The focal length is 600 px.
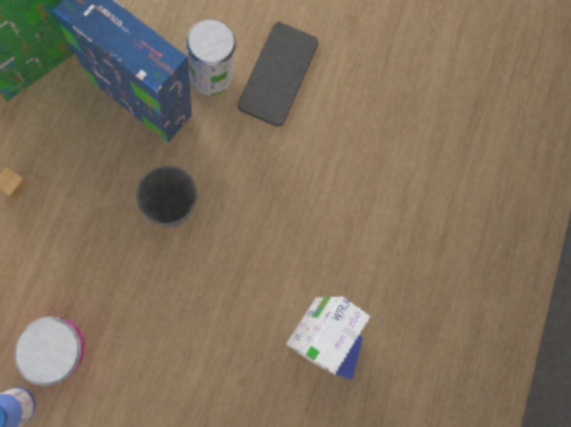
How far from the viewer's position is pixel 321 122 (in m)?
0.89

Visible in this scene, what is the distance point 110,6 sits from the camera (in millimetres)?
649

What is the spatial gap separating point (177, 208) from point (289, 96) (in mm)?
234

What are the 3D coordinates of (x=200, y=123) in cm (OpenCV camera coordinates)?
(-12.4, -13.1, 86.3)

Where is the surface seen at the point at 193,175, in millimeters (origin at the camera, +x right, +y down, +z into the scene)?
(-132, -54, 850)

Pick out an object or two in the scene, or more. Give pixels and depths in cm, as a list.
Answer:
- phone (278, 74): 88.1 cm
- box (327, 331): 67.7 cm
- block (11, 182): 78.6 cm

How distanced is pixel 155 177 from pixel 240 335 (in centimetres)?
24.7

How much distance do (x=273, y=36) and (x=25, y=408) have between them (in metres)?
0.61

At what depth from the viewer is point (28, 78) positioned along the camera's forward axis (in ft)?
2.68

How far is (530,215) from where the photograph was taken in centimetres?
90.6

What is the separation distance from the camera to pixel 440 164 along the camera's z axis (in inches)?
35.44

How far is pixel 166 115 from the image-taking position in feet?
2.44

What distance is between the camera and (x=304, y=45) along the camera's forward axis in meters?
0.89

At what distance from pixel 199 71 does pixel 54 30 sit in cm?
20.2

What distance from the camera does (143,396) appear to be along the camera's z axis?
799 millimetres
